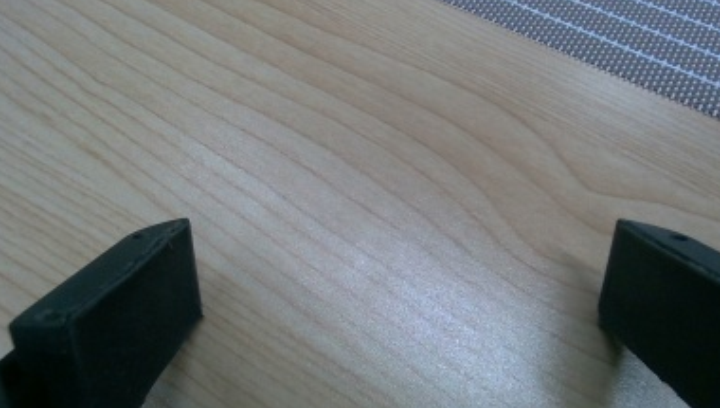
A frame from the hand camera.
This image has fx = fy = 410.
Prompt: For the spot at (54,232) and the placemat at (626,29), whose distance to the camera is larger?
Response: The placemat at (626,29)

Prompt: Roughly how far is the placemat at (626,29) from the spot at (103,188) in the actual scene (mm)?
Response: Approximately 170 mm

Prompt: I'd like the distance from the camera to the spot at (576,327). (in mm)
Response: Approximately 94 mm

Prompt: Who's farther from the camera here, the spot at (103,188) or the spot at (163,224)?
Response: The spot at (103,188)

